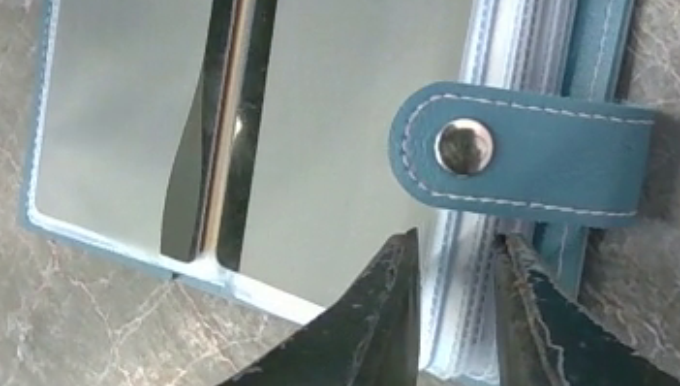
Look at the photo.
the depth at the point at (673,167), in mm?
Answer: About 147 millimetres.
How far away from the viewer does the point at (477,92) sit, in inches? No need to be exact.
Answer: About 5 inches.
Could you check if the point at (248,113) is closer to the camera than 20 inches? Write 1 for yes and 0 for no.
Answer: 1
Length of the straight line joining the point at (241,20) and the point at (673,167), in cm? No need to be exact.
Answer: About 10 centimetres.
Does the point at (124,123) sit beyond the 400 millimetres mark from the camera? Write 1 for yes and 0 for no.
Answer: 0
